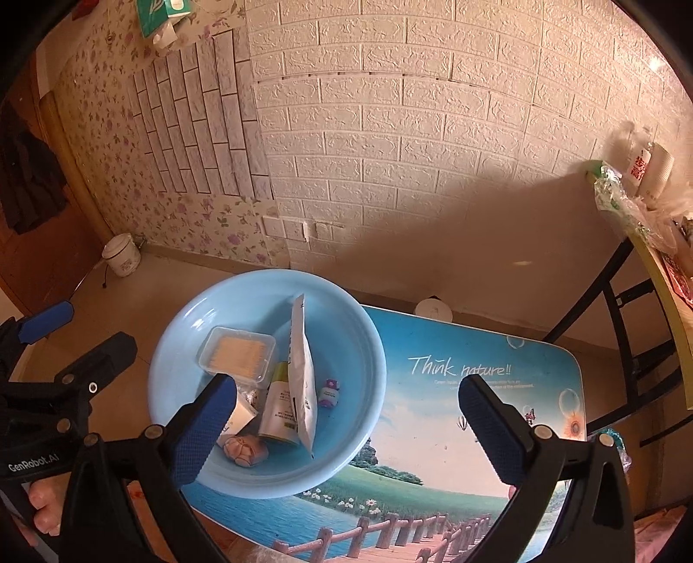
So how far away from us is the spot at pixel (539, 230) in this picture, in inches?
23.1in
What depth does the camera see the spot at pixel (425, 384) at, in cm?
31.7cm
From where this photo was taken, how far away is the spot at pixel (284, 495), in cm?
16.1cm
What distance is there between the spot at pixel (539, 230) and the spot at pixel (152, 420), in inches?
35.2in
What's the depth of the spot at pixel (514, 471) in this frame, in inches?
2.3in
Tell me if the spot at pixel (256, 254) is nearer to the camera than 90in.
yes
